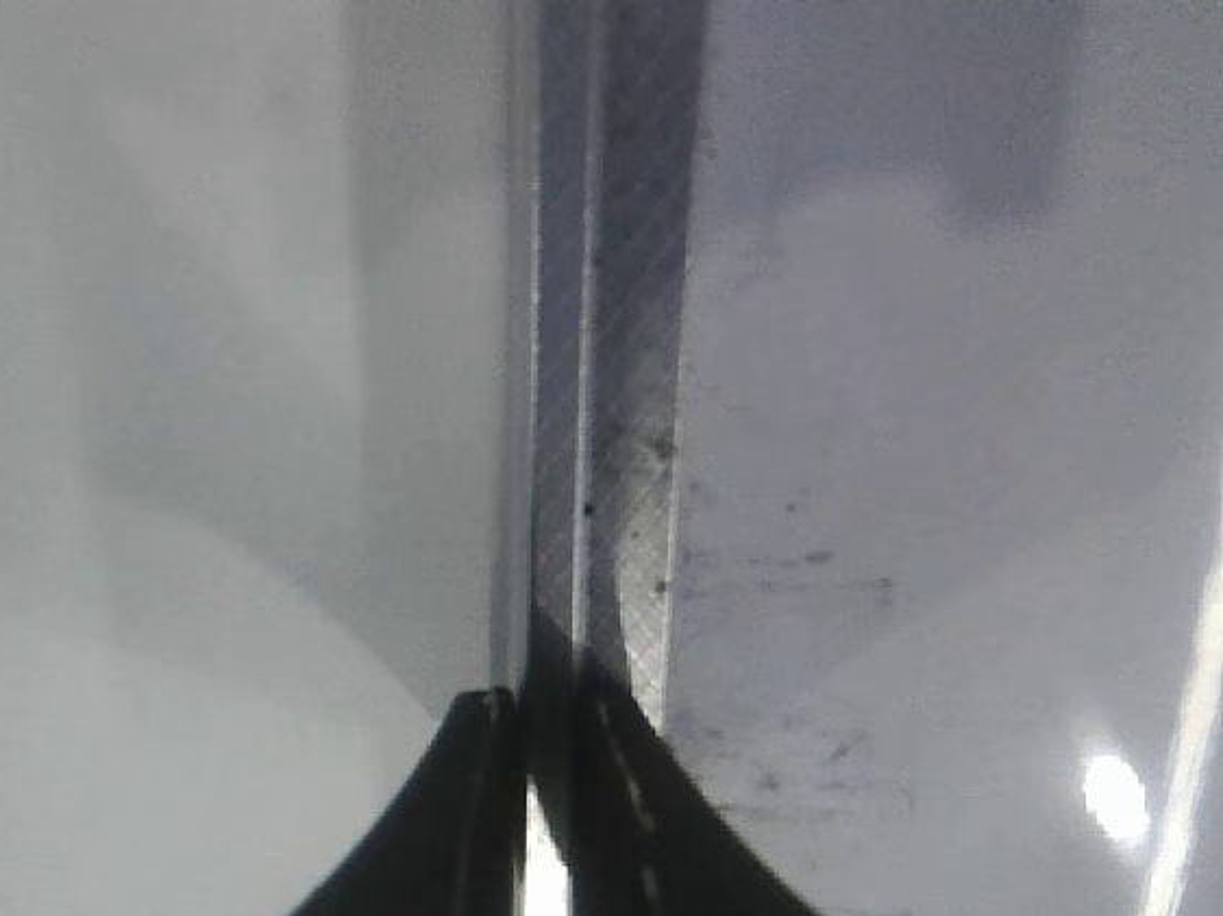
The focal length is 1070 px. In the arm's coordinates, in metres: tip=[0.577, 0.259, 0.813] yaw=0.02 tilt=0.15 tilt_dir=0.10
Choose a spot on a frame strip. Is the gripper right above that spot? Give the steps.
Frame strip: at (623, 436)
Going straight down, the gripper lands at: (538, 754)
Error right in the image ≈ 0.009 m
Error up in the image ≈ 0.040 m
Image right, in the arm's axes = (cos(yaw), sin(yaw)) = (cos(0.02), sin(0.02)) = (1.000, 0.020)
Image up, in the arm's axes = (-sin(yaw), cos(yaw)) = (-0.020, 1.000)
Move = error right × image right + error up × image up = 0.009 × (1.000, 0.020) + 0.040 × (-0.020, 1.000) = (0.008, 0.040) m
Goal = tip + move = (0.577, 0.259) + (0.008, 0.040) = (0.585, 0.299) m
Length of the move = √(0.008² + 0.040²) = 0.041 m
Lined up (within 0.02 m)? 0.041 ≥ 0.02, so no
